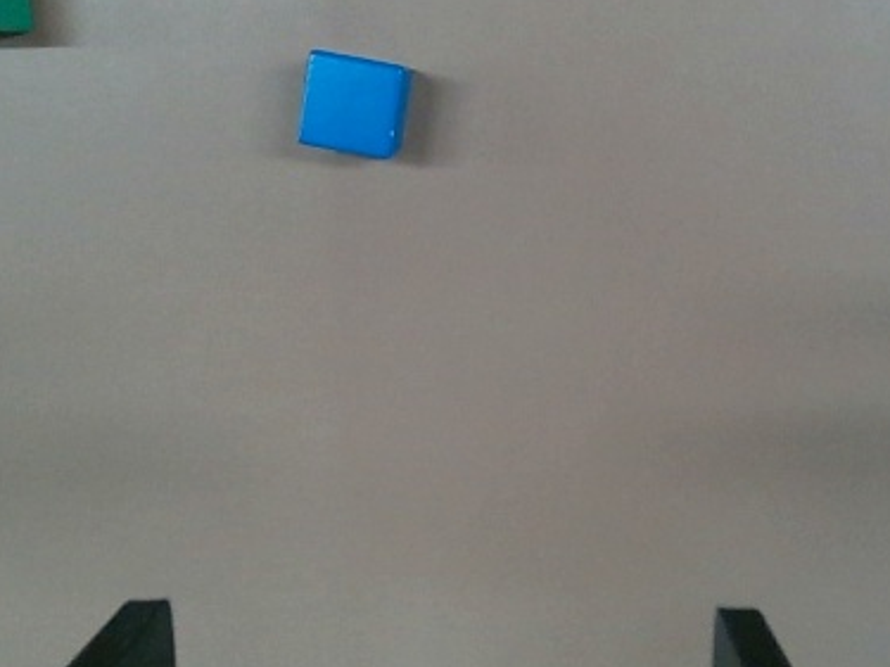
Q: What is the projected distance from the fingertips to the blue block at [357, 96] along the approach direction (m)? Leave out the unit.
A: 0.328
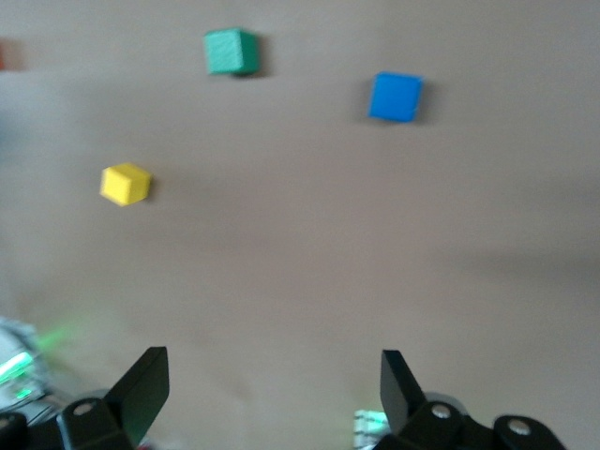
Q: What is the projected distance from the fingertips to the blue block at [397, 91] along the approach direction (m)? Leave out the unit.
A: 0.264
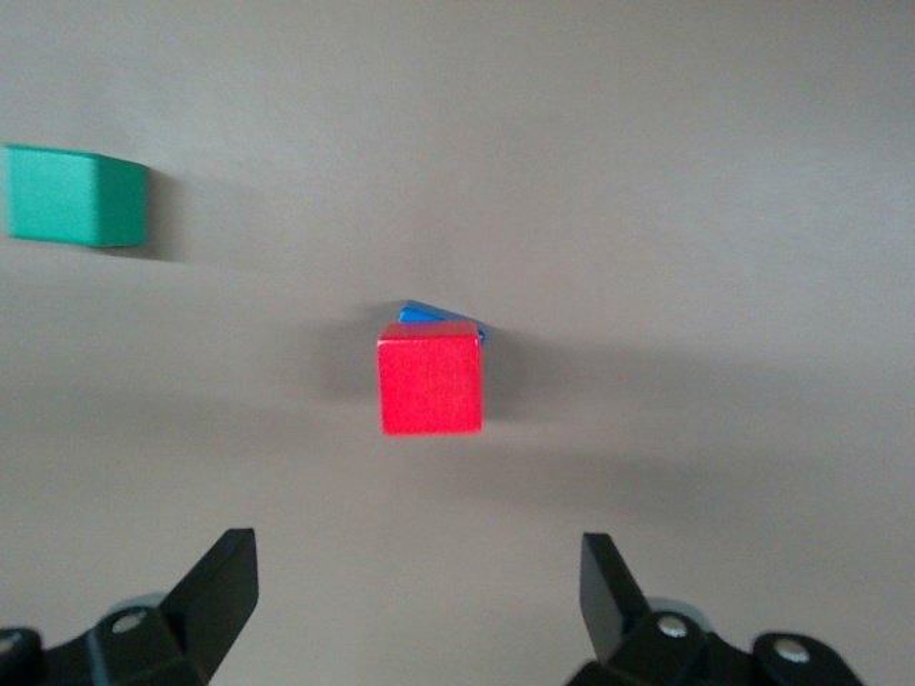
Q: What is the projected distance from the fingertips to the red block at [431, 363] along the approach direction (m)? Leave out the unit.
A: 0.106
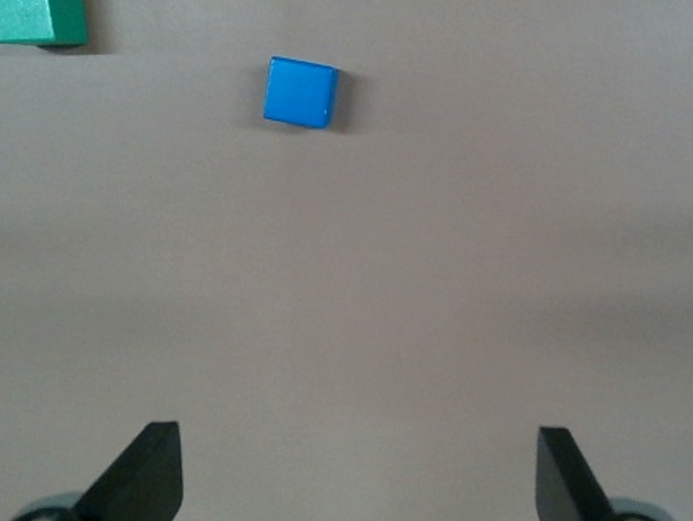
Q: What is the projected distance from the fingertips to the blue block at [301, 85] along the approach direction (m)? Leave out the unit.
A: 0.327
